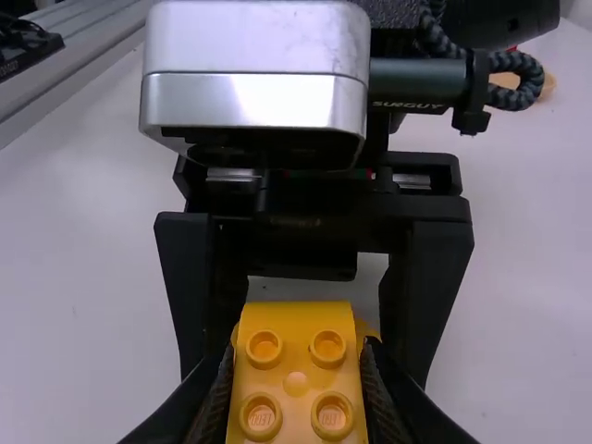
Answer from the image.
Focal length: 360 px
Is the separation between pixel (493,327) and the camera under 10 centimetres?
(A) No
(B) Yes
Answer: A
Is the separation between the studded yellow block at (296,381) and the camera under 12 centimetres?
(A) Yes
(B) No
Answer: A
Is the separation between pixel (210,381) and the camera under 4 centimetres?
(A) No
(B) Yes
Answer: A
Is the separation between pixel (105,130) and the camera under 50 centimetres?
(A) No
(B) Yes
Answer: B
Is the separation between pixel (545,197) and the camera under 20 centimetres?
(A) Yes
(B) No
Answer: B
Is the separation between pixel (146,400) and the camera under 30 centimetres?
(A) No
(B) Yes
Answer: B
